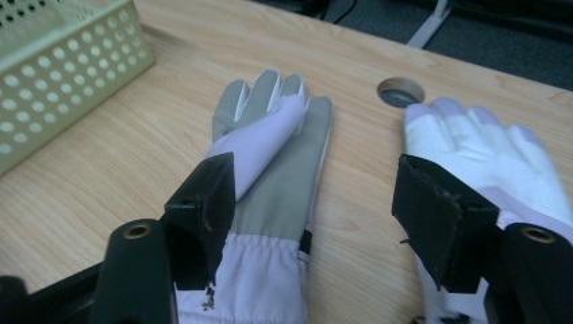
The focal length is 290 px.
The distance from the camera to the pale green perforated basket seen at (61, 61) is 27 centimetres.
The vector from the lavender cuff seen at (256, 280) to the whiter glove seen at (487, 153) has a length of 19 centimetres.
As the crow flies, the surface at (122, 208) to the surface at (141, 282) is 23 centimetres.
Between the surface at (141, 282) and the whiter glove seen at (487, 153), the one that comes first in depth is the surface at (141, 282).
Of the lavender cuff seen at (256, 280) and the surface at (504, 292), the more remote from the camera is the lavender cuff seen at (256, 280).
